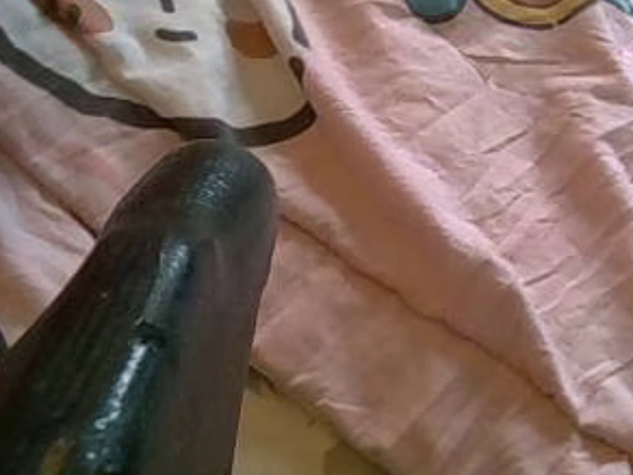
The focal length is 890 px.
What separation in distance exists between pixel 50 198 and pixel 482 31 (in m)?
0.212

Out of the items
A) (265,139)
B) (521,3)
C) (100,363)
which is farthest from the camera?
(521,3)

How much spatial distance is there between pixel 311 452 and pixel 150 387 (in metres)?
0.270

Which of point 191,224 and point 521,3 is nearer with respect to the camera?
point 191,224

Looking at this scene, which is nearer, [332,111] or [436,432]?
[436,432]

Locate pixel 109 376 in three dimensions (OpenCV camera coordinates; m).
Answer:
(-0.015, 0.010, 0.065)

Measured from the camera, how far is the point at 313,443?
0.328 meters

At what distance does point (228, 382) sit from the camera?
90 mm

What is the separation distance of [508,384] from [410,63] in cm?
15.4

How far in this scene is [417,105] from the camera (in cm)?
38.3

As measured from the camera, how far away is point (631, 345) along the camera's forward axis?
329mm

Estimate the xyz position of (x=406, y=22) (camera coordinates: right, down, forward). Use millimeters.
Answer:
(42, -102, 406)

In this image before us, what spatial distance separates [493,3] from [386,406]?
0.688 ft

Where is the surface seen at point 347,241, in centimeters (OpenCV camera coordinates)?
(1.2, 0.1, 34.5)

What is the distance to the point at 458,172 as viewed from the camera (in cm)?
36.8

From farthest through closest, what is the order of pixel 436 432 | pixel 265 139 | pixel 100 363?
pixel 265 139 → pixel 436 432 → pixel 100 363

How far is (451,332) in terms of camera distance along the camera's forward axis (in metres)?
0.332

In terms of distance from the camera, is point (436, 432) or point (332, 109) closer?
point (436, 432)

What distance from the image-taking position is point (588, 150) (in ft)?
1.231

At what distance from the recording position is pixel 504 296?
326mm

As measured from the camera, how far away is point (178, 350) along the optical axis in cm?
7.0

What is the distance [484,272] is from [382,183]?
5.5 centimetres

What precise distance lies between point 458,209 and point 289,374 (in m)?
0.094
